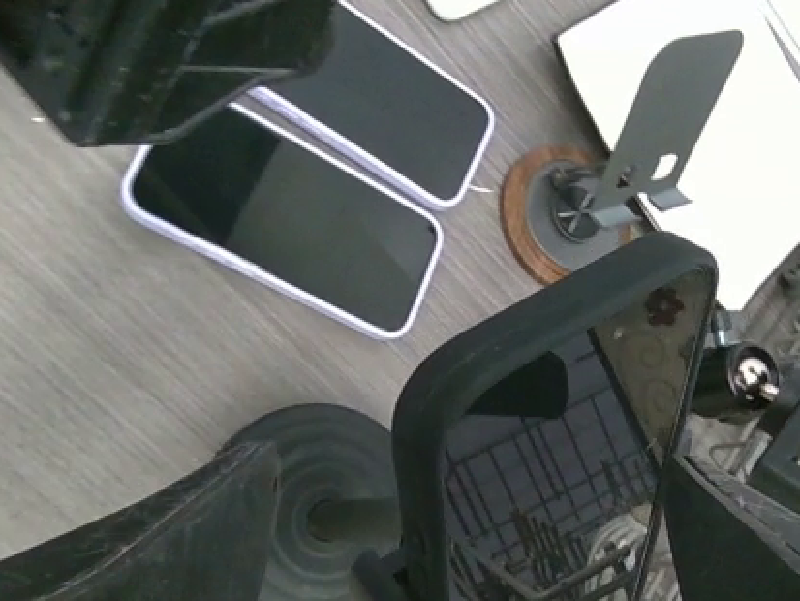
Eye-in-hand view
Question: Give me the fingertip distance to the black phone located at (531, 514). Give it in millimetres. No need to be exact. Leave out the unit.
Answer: 22

